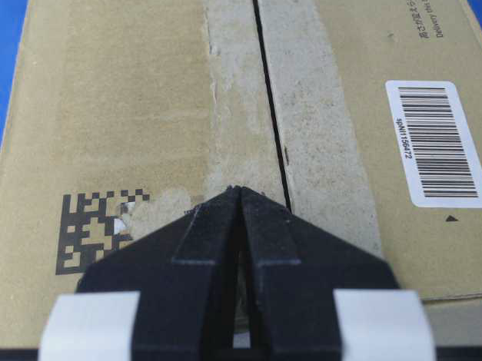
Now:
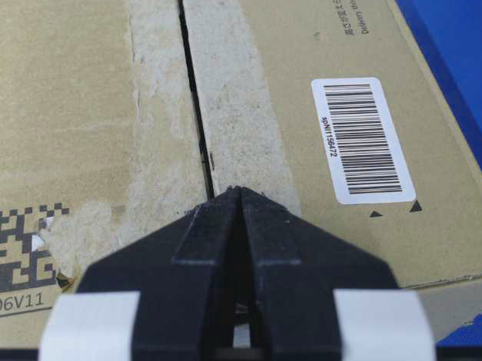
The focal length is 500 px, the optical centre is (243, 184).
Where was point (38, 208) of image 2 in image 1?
[120, 193]
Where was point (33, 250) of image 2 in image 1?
[115, 233]
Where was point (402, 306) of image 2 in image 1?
on the gripper
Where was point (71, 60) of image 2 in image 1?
[149, 49]
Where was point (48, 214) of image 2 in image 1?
[129, 199]
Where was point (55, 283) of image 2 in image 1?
hidden
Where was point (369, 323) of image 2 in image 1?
on the gripper
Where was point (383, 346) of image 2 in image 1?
on the gripper
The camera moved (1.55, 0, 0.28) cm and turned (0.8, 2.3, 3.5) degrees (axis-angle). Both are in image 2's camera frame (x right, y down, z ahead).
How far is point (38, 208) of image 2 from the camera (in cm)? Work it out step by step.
Same point in image 1: (120, 193)
Lens distortion: small
With the camera's turn undone = (120, 193) rotated by (-0.8, -2.3, -3.5) degrees = (99, 208)
Parallax in x = 99 - 38 = 61 px
Pixels from centre = 99 - 243 = -144 px
Depth = (focal length * move right - pixels from centre * move ahead) / parallax = (500 * 1.55 - (-144) * 0.28) / 61 = (775 - (-40.32)) / 61 = 815.32 / 61 = 13.4 cm
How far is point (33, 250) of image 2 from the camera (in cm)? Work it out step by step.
Same point in image 1: (115, 233)
Lens distortion: small
With the camera's turn undone = (115, 233) rotated by (-0.8, -2.3, -3.5) degrees = (97, 249)
Parallax in x = 97 - 33 = 64 px
Pixels from centre = 97 - 243 = -146 px
Depth = (focal length * move right - pixels from centre * move ahead) / parallax = (500 * 1.55 - (-146) * 0.28) / 64 = (775 - (-40.88)) / 64 = 815.88 / 64 = 12.7 cm
